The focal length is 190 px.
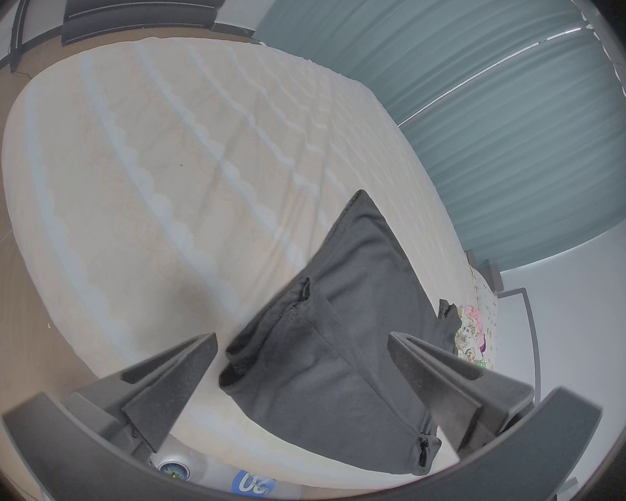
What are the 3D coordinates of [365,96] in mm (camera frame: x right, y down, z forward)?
(271, -755, 738)

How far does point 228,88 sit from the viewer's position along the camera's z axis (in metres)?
0.192

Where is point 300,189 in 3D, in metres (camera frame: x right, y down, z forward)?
(-0.014, -0.073, 0.217)

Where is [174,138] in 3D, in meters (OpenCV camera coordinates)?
(-0.129, -0.106, 0.131)

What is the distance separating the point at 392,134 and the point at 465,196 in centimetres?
106.0

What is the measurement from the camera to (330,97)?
403 mm

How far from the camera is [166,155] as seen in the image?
0.123 meters

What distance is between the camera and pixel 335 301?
198 millimetres

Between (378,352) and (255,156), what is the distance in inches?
11.08

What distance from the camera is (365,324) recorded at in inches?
8.62

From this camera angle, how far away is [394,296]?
0.284 meters

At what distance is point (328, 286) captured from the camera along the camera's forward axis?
197 millimetres

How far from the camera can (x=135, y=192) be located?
10.2 centimetres

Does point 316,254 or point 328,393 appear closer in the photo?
point 328,393

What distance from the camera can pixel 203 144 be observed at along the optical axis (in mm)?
150

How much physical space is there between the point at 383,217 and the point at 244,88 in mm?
308

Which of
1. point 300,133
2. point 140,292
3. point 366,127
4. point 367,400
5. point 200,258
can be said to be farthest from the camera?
point 366,127

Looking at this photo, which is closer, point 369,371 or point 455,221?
point 369,371

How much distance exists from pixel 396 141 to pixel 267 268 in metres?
0.874

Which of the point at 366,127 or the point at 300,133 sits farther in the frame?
the point at 366,127

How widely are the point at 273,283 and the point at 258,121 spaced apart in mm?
211

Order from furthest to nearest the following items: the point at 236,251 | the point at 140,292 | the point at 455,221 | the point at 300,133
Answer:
the point at 455,221, the point at 300,133, the point at 236,251, the point at 140,292

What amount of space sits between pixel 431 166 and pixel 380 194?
1337mm
